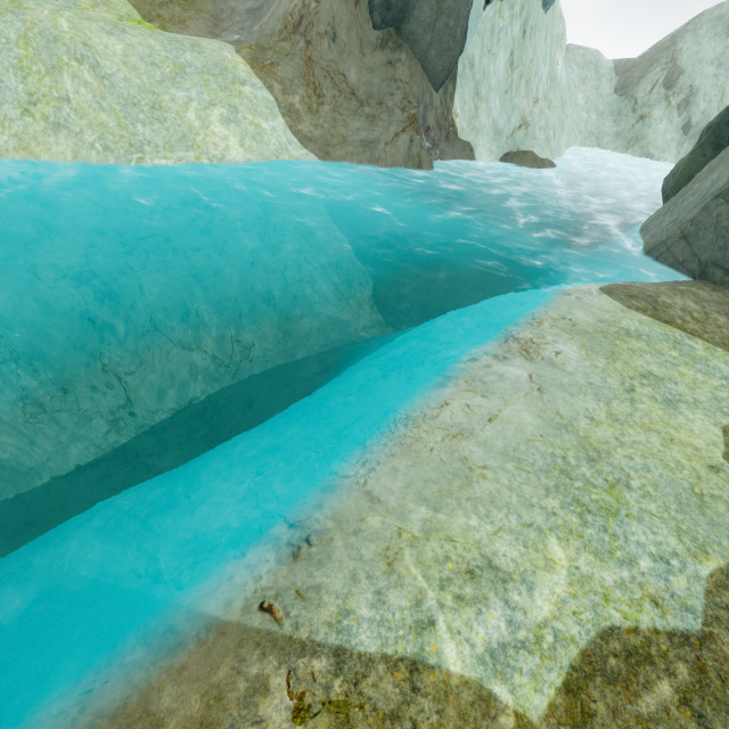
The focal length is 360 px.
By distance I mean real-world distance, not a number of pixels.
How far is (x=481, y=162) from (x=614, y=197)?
21616 mm

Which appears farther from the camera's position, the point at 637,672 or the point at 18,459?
the point at 18,459

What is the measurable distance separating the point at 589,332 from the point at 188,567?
8.95m

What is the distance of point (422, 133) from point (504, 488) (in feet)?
66.4

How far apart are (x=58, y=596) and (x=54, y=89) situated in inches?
616

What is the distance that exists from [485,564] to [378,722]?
180 cm

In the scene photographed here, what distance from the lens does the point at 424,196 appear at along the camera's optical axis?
19.0 metres

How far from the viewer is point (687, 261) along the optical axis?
12602 mm

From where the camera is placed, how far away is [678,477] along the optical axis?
18.0 feet

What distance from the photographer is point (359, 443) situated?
5621 mm

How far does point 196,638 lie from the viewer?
3469 mm

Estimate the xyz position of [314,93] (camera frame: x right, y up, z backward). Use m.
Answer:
(-2.42, 13.22, -17.81)

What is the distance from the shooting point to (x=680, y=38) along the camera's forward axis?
35594 mm

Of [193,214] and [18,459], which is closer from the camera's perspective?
[18,459]

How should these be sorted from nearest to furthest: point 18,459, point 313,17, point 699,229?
point 18,459 → point 699,229 → point 313,17

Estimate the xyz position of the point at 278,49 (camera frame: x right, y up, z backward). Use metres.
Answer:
(-4.10, 15.03, -17.39)

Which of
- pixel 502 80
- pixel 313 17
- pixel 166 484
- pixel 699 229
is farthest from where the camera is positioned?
pixel 502 80

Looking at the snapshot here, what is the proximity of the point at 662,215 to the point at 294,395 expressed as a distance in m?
16.1

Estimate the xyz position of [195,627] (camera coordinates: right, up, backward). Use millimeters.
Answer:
(-1659, -2575, -3574)

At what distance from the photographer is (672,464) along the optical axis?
5664mm

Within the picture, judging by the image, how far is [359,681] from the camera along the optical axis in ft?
10.1

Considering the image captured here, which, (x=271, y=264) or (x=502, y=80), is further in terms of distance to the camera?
(x=502, y=80)

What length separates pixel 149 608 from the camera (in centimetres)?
386
